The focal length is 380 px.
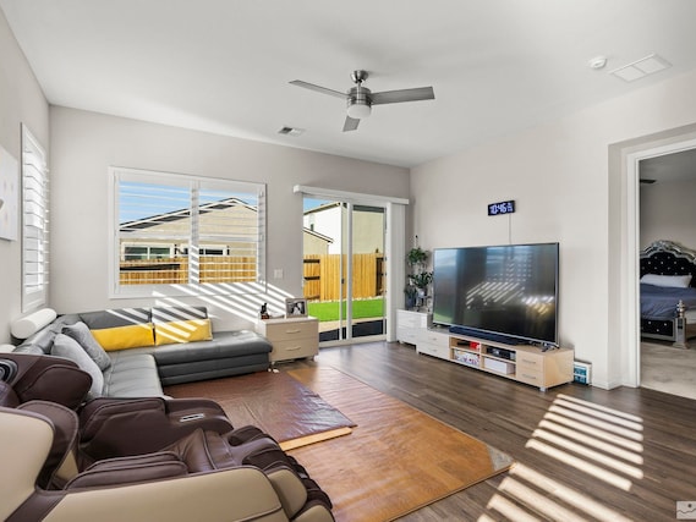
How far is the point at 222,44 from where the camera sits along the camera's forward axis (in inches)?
111

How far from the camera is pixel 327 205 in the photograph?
5.79 metres

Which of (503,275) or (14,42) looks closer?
(14,42)

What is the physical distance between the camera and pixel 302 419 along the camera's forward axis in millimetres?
3023

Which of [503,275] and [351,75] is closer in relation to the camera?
[351,75]

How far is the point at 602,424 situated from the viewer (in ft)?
9.40

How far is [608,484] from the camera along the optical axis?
2.10 m

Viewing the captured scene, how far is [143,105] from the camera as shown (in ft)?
12.9

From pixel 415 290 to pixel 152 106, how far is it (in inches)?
165

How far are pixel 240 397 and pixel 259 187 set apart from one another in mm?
2710

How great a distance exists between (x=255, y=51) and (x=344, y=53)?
67 cm

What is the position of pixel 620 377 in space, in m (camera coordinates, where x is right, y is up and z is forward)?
(2.76, -1.17, 3.78)

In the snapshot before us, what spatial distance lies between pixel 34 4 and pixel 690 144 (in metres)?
5.12

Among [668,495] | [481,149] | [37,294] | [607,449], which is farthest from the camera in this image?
[481,149]

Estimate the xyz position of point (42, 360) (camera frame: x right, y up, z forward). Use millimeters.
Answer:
(-1045, -339, 1342)

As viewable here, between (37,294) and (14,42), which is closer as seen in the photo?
(14,42)

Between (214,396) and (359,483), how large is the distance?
1897mm

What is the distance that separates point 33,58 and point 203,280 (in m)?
2.58

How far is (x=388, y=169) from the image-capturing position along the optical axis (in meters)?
6.14

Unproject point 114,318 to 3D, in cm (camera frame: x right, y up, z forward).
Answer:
(-244, -60, 409)

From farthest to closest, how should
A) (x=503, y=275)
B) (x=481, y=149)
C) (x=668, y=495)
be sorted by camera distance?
1. (x=481, y=149)
2. (x=503, y=275)
3. (x=668, y=495)

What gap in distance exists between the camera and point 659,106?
10.7 feet

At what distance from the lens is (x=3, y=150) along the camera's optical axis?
2463mm
